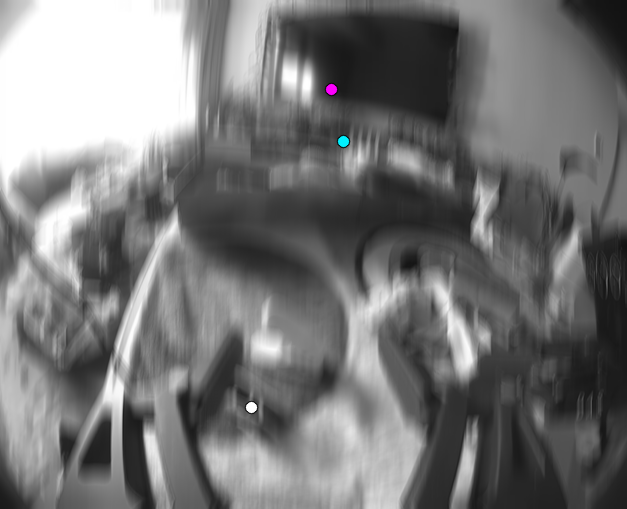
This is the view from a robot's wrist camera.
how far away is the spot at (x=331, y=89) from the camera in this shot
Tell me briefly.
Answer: Looks like 1478mm.
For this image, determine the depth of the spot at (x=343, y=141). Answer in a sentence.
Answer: Its depth is about 1573mm.
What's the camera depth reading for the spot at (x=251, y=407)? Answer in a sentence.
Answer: The depth is 135mm.
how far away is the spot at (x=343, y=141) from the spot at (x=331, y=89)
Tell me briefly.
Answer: Looks like 468mm.
